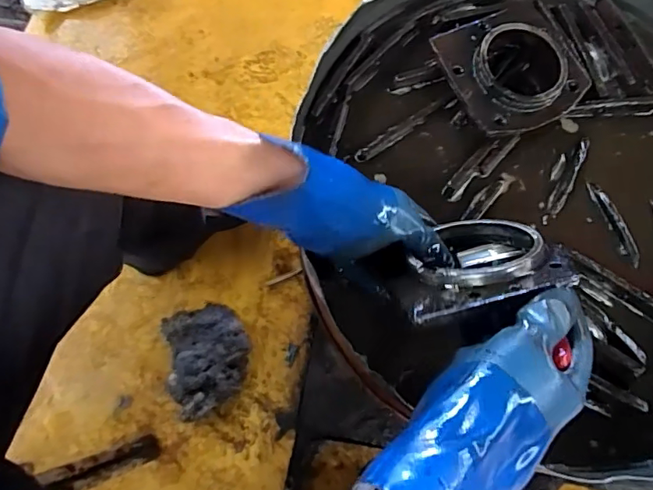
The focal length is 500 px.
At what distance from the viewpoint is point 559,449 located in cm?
46.5

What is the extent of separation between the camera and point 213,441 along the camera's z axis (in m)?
0.845

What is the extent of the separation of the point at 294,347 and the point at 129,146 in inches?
22.32

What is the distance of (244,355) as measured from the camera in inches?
33.55

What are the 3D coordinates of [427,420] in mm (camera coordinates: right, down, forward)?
(57, 94, 280)

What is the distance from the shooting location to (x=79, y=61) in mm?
353

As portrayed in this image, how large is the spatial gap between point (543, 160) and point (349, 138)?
232mm

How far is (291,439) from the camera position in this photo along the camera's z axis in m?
0.835

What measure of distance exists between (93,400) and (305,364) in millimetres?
325

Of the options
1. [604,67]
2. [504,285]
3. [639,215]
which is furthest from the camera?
[604,67]

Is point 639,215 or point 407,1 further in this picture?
point 407,1

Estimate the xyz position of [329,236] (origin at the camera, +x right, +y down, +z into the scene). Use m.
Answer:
(0.005, -0.009, 0.416)

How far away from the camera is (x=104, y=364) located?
880mm

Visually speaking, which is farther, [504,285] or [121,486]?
[121,486]

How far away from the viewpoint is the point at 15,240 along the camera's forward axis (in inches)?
16.41

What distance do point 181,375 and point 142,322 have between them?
134 millimetres

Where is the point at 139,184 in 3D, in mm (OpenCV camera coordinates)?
(-134, -47, 386)

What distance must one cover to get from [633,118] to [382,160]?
1.047 feet

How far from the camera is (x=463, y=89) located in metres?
0.538

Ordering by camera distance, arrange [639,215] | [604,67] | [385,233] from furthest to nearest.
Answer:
1. [604,67]
2. [639,215]
3. [385,233]

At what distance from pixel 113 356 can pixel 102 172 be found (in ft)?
1.921

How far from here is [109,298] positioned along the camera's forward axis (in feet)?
2.949

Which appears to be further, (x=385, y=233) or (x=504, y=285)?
(x=385, y=233)
